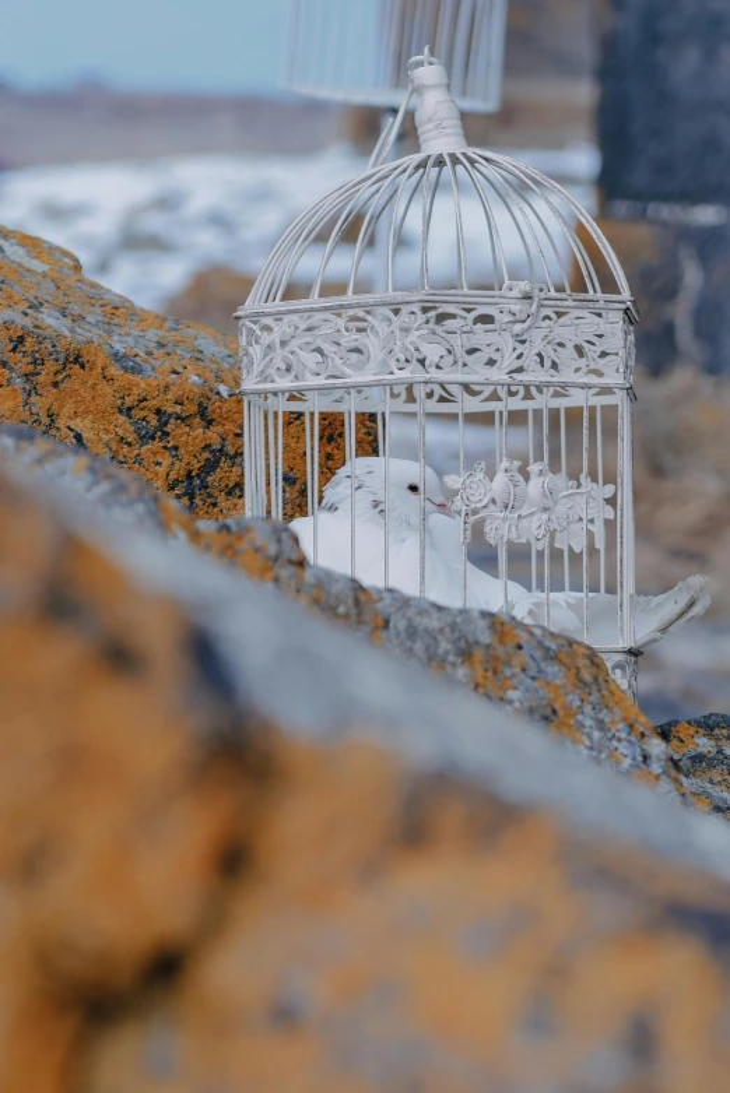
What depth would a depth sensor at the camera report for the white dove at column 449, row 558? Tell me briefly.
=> Approximately 1.23 m.
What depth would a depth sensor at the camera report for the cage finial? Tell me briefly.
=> Approximately 1.25 m.
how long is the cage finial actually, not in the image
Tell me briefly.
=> close to 0.07 m
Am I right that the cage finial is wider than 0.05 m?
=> nope
